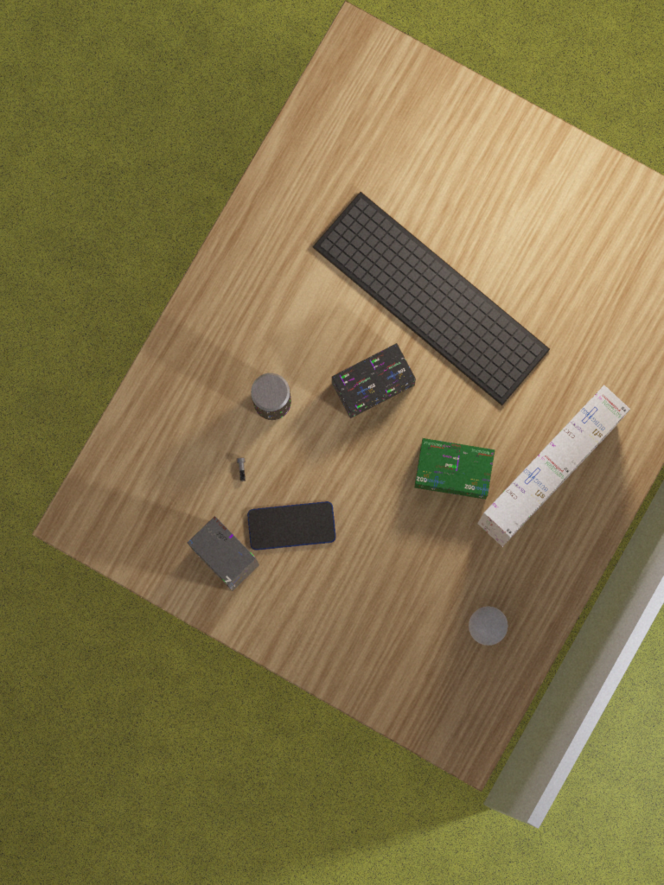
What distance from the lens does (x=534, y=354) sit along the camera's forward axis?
425.3 centimetres

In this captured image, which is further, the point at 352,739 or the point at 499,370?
the point at 352,739

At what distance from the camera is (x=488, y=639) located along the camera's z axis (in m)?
4.149

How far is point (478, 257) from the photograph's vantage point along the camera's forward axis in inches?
168.87

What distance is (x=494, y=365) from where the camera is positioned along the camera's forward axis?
13.947ft

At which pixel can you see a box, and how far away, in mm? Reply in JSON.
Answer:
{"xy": [373, 380], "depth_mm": 4183}

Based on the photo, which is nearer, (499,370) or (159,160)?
(499,370)

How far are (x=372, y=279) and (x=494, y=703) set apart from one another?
2.518ft

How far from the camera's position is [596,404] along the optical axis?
405.6 cm

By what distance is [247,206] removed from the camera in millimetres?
4303

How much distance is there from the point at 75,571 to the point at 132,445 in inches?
34.53

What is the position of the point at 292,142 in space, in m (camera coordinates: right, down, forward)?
(-0.070, -0.531, 4.317)

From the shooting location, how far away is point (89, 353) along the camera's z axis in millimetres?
5124

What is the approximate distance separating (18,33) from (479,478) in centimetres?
167.1

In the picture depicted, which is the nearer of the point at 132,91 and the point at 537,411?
the point at 537,411

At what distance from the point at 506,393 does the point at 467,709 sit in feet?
1.810

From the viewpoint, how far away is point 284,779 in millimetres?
5012

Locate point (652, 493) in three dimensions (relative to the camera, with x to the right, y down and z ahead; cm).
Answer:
(66.7, 10.5, 508.1)
